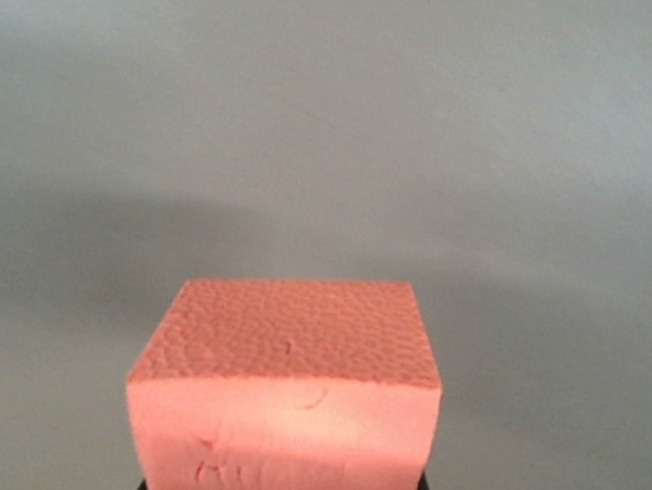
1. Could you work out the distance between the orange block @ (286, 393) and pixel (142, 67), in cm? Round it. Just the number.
22
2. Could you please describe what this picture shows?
A pinkish-red block with a textured upper face is at the bottom of the view, between small dark tips at the photo's lower edge, against a plain, blurry grey background.
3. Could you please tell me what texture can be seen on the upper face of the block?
It has a bumpy, pebbled texture, a bit like leather.
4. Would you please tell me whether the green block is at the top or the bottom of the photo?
The block is at the bottom of the photo, but it is pinkish-red rather than green.
